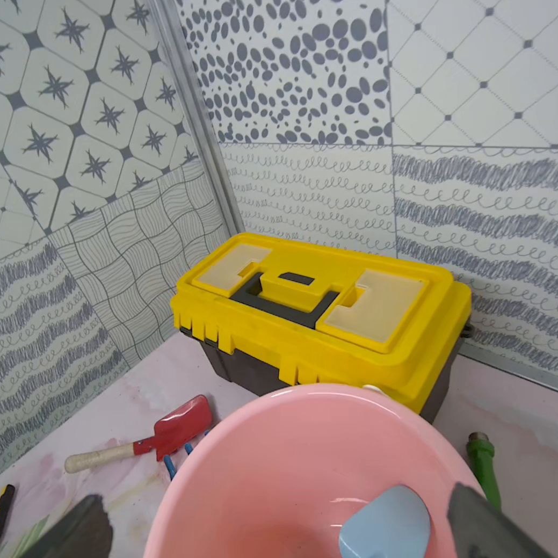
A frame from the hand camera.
Suppose the arm on whichever side of the frame is closer handles the light blue trowel. Is that the right-side arm?
=> yes
Wiping the photo from its right edge toward its left edge, which gets reached sooner, the green tap or the light blue trowel?
=> the green tap
If the green tap were pushed directly away from the centre of the photo, which way would it move in the image, left or right?
=> right
Which of the light blue trowel or the green tap leaves more empty space between itself and the top of the image?
=> the light blue trowel
